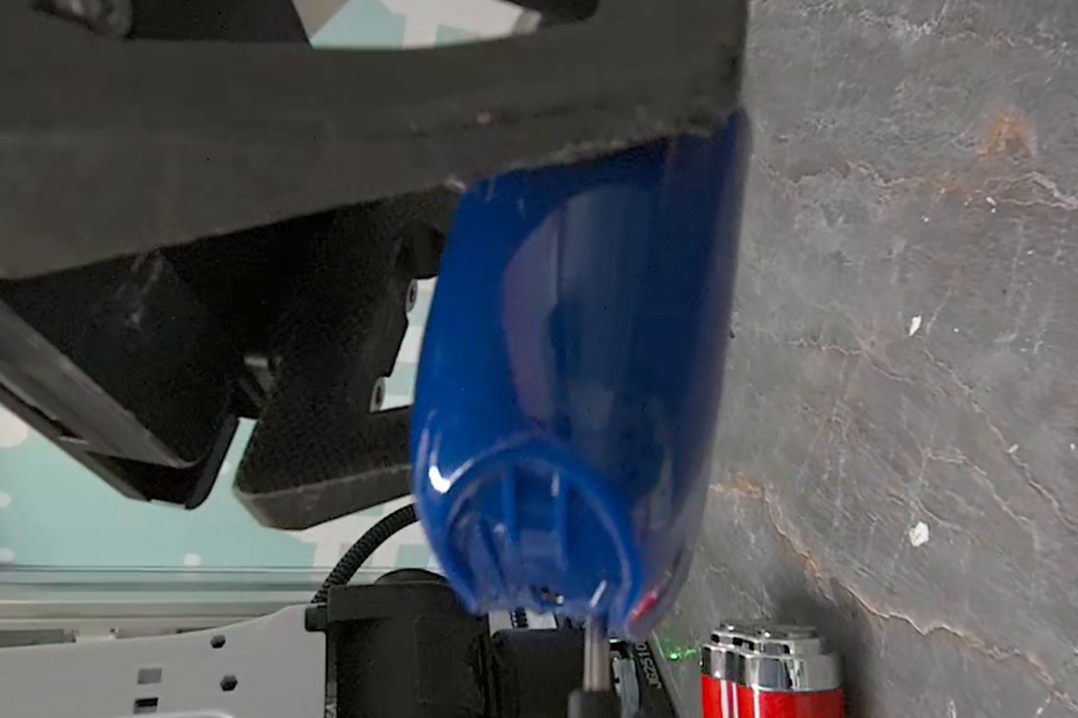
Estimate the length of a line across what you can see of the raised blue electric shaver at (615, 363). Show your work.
Physical size ≈ 3.0 cm
Edge pixels: (425, 333), (721, 380)
Size in pixels = √((721 - 425)² + (380 - 333)²) = 300 px
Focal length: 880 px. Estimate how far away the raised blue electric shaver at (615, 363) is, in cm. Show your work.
Depth = focal length × physical size / size in pixels = 880 × 3.0 / 300 = 8.8 cm
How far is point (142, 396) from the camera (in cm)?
12.3
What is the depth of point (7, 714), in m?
0.323
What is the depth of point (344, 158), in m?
0.084
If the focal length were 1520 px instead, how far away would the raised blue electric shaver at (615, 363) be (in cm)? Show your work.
Depth = focal length × physical size / size in pixels = 1520 × 3.0 / 300 = 15.2 cm
